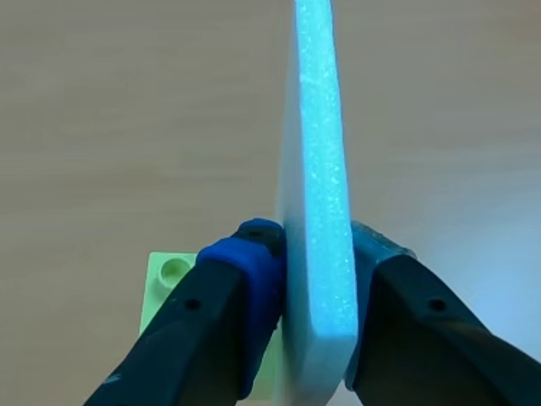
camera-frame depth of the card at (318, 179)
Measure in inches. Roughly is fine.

Looks like 4 inches.

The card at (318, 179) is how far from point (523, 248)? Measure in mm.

Roughly 188 millimetres in a straight line.

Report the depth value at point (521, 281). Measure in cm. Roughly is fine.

It's 24 centimetres away.

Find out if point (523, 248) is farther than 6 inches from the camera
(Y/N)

Y

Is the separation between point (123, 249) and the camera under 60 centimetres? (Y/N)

Y

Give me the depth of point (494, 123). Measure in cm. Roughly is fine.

About 29 centimetres.

